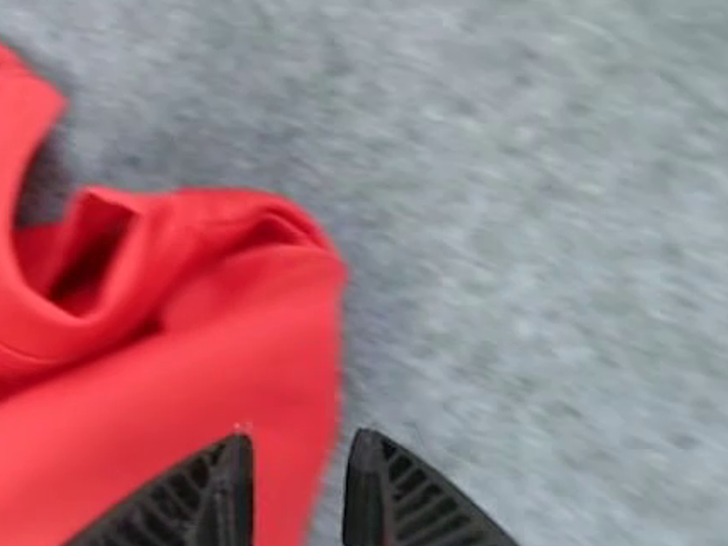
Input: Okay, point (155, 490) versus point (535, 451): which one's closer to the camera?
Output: point (155, 490)
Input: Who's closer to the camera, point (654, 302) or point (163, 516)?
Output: point (163, 516)
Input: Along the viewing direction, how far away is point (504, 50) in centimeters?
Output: approx. 21.5 cm
